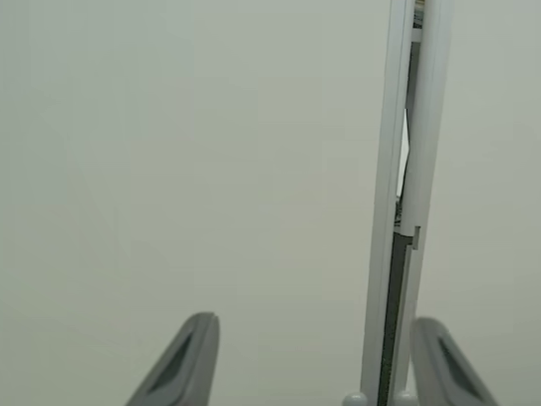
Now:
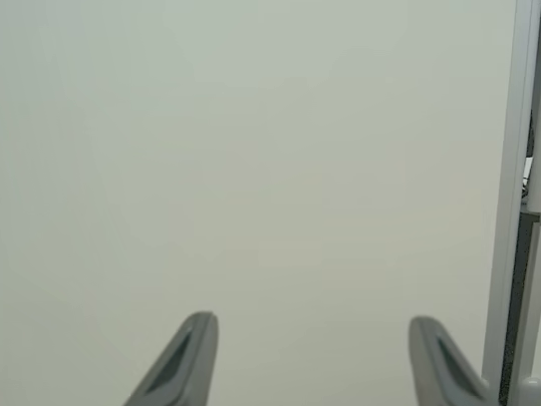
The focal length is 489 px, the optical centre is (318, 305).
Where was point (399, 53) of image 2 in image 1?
[276, 75]
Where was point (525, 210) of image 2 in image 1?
[398, 231]
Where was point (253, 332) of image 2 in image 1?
[129, 350]
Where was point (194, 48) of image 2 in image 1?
[63, 53]
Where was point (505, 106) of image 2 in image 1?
[378, 133]
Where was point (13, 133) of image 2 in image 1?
out of view
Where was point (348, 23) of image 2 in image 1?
[225, 42]
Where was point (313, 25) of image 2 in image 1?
[189, 40]
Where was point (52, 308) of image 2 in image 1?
out of view
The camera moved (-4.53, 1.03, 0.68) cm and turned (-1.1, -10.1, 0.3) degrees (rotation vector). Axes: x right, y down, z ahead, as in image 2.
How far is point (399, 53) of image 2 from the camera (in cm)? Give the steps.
Same point in image 1: (276, 75)
Lens distortion: small
With the camera's turn undone = (276, 75) rotated by (1.1, 10.1, -0.3) degrees = (361, 63)
Disparity in x = 361 − 399 = -38 px
Pixels from centre = 361 − 318 = 43 px
Depth = (focal length × move right − pixels from centre × move ahead) / disparity = (489 × (-4.53) − 43 × 0.68) / (-38) = (-2215.17 − 29.24) / (-38) = -2244.41 / (-38) = 59.1 cm
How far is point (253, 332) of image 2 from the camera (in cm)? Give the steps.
Same point in image 1: (129, 350)
Lens distortion: small
With the camera's turn undone = (129, 350) rotated by (1.1, 10.1, -0.3) degrees = (223, 339)
Disparity in x = 223 − 253 = -30 px
Pixels from centre = 223 − 318 = -95 px
Depth = (focal length × move right − pixels from centre × move ahead) / disparity = (489 × (-4.53) − (-95) × 0.68) / (-30) = (-2215.17 − (-64.6)) / (-30) = -2150.57 / (-30) = 71.7 cm
